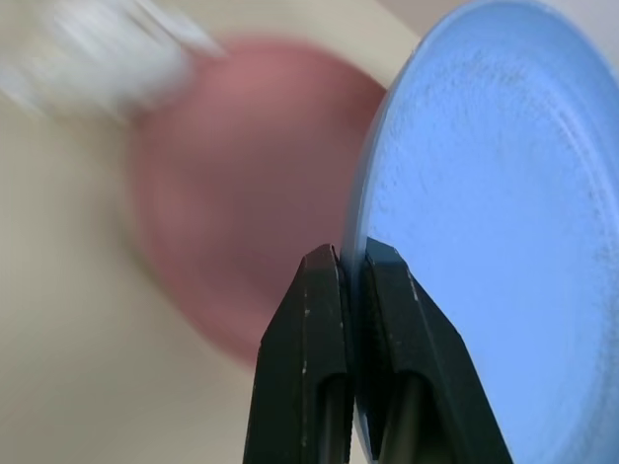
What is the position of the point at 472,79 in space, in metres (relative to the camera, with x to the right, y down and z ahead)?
(0.059, -0.055, 0.140)

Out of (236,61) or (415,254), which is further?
(236,61)

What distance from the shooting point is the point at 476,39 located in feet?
0.445

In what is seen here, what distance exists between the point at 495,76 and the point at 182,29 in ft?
0.453

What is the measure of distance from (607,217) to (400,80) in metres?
0.158

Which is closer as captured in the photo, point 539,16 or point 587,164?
point 539,16

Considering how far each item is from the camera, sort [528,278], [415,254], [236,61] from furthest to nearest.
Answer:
1. [236,61]
2. [528,278]
3. [415,254]

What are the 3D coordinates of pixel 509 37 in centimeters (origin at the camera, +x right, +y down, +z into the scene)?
(7.5, -7.3, 14.5)

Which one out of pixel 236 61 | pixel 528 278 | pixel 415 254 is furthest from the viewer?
pixel 236 61

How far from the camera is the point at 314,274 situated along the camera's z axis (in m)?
0.078

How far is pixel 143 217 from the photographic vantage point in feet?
0.568

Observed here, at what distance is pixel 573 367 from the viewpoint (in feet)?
0.540

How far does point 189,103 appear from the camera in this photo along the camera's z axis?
7.34 inches

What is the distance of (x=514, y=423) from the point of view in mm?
137

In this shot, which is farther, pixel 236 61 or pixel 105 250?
pixel 236 61

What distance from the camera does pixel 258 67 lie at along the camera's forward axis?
0.705 feet

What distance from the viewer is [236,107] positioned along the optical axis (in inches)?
8.10

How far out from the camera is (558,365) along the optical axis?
6.24 inches

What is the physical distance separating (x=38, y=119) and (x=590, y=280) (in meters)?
0.261

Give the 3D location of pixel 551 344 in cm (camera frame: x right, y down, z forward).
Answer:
(9.8, 4.5, 15.7)

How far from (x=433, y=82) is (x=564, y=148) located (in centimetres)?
9.0

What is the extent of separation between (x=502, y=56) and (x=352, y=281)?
0.120 m

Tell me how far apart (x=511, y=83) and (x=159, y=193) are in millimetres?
150
